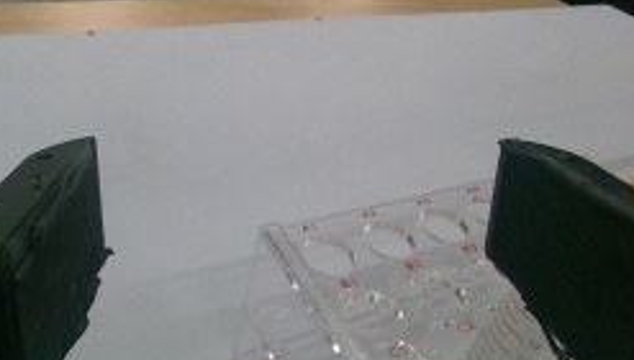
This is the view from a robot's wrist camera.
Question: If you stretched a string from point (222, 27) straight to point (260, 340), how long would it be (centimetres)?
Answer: 31.7 cm.

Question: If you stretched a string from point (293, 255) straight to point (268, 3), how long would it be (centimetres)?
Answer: 43.6 cm.

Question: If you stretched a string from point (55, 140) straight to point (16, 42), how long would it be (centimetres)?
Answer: 11.9 cm.

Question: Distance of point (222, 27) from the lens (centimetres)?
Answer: 44.8 cm.

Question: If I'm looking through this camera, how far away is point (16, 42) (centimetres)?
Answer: 36.0 cm.

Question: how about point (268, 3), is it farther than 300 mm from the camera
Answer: Yes.

